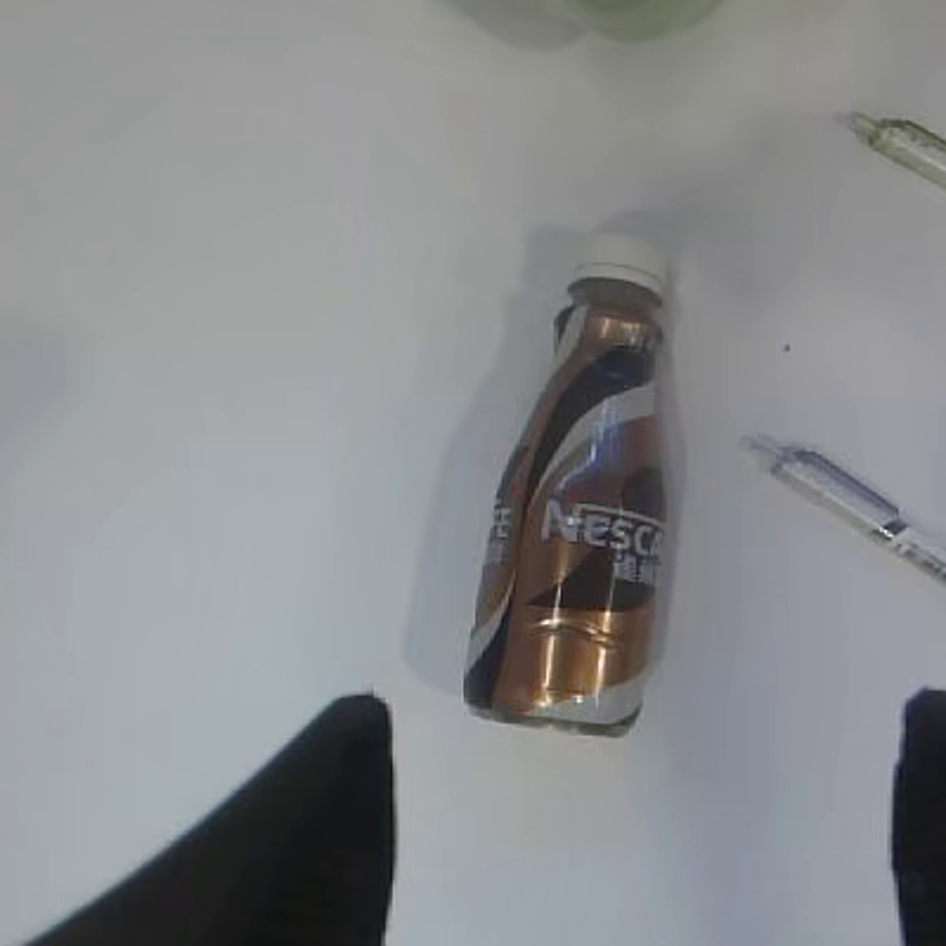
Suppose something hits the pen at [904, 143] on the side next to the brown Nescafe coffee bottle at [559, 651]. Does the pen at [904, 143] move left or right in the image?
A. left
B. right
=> B
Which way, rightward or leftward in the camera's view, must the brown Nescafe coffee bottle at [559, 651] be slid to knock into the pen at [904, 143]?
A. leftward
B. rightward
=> B
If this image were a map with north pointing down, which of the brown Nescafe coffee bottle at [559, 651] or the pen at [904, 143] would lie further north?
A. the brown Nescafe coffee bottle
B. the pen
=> A
